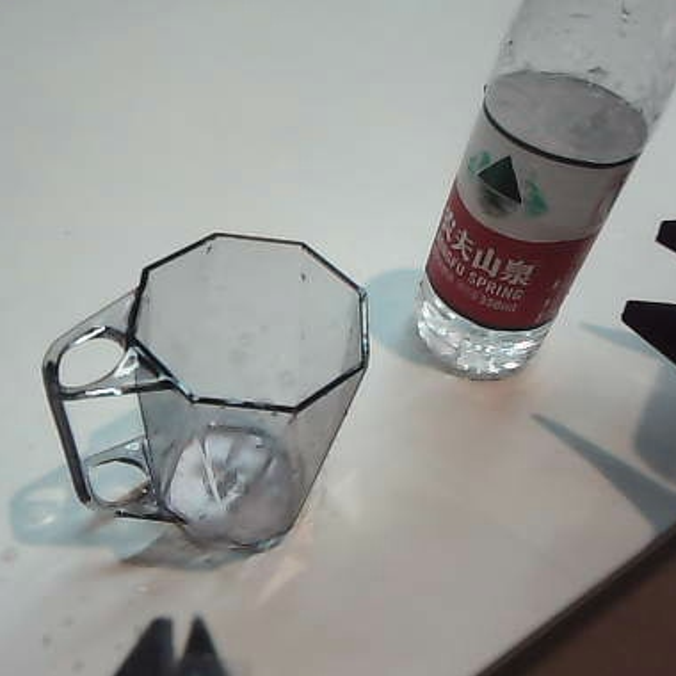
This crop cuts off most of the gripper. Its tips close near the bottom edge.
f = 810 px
The gripper should point straight at the bottle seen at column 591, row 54. How far must it move in each in-plane direction (cm)? -> 12.3 cm to the right and 2.6 cm up
How far in the gripper's pointing direction does the bottle lie beyond the fingertips (cm)? -> about 23.0 cm
